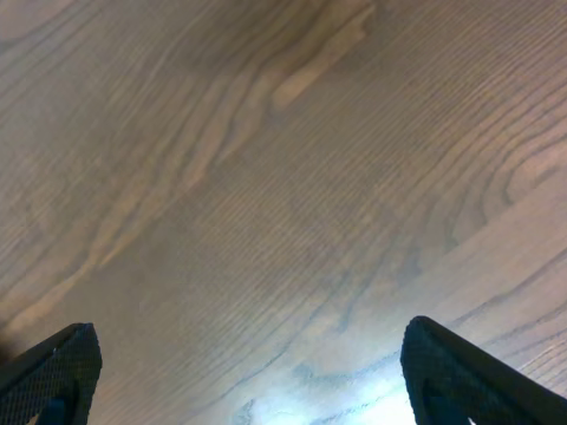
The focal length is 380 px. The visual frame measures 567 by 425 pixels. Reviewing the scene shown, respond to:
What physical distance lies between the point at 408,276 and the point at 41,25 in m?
0.434

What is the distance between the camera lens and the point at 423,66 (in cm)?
32.3

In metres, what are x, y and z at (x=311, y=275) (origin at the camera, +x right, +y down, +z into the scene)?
(0.023, 0.054, 0.330)

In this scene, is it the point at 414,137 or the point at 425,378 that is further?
the point at 414,137

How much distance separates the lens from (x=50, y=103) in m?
0.371

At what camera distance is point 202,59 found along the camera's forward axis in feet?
1.146

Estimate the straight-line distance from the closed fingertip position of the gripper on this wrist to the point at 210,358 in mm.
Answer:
270

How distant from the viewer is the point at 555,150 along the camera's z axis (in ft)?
1.011

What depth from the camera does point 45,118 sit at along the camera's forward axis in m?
0.371

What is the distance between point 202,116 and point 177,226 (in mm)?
104

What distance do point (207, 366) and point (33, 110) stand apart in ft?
1.024

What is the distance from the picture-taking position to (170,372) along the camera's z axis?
1.132ft

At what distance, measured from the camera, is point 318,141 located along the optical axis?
333 millimetres

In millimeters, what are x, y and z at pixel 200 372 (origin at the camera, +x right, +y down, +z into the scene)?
(-75, 145, 341)

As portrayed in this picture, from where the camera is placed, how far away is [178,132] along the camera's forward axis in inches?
13.80

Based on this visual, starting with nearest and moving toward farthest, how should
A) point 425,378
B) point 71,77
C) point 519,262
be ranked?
1. point 425,378
2. point 519,262
3. point 71,77

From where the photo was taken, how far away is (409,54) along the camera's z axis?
0.325 metres

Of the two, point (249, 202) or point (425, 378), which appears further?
point (249, 202)

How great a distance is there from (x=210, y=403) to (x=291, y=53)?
320 mm

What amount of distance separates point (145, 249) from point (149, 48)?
193 millimetres

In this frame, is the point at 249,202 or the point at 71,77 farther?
the point at 71,77

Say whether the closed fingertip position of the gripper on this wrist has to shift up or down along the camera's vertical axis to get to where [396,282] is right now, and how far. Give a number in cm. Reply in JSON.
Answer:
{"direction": "down", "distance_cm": 2.3}

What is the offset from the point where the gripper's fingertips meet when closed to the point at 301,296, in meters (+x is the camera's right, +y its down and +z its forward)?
(0.024, 0.038, 0.236)

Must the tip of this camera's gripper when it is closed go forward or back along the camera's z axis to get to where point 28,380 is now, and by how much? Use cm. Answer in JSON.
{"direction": "back", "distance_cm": 3.0}

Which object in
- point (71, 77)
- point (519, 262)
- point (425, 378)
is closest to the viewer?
point (425, 378)

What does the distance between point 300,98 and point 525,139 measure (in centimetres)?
17.8

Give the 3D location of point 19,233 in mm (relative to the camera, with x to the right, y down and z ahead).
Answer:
(-273, 21, 372)
